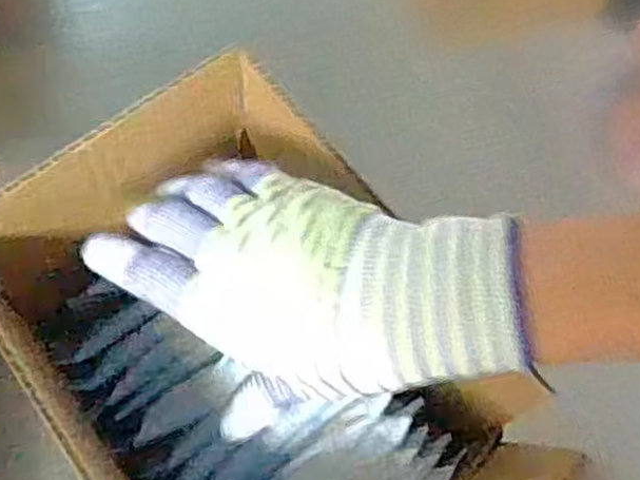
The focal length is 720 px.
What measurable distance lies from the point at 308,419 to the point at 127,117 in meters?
0.180

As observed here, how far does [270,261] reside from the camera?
282 mm

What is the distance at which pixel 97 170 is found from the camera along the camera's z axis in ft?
1.139

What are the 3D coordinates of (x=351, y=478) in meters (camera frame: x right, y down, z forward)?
(0.017, 0.118, 0.383)

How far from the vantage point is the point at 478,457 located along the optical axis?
14.98 inches

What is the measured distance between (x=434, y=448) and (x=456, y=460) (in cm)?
1.2

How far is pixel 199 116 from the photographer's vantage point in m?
0.383

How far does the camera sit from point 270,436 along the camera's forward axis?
1.280 feet

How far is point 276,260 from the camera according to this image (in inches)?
11.06

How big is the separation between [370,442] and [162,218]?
164mm

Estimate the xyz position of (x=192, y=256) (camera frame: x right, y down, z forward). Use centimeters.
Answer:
(-5.1, 0.6, 30.0)

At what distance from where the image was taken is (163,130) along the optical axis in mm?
363

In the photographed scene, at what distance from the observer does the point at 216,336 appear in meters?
0.300

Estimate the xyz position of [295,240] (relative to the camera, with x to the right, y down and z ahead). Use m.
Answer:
(-0.009, -0.001, 0.282)

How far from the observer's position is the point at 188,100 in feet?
1.181
